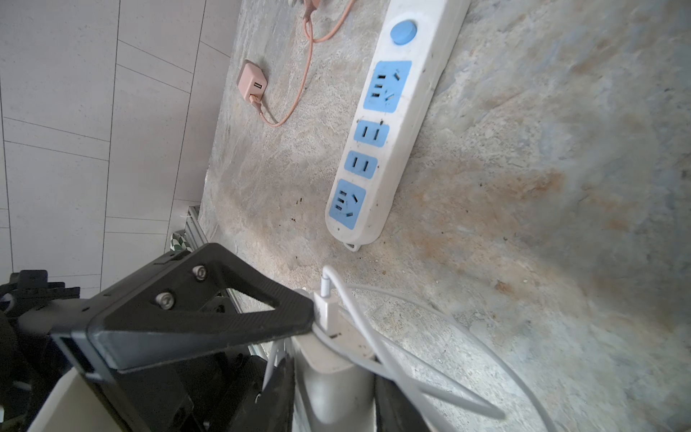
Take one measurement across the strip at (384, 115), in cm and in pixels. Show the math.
Physical span ≈ 5.5 cm
Opposite edges: (358, 105), (420, 129)
Apparent span = sqrt((420 - 358)^2 + (129 - 105)^2) = 66 px
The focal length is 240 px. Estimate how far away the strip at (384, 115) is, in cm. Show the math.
Depth = focal length * physical span / apparent span = 240 * 5.5 / 66 = 20.0 cm
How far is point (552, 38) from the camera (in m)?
0.141
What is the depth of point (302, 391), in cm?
8.4
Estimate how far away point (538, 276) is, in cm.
14.2
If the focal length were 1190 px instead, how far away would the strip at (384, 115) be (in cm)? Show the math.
Depth = focal length * physical span / apparent span = 1190 * 5.5 / 66 = 99.2 cm
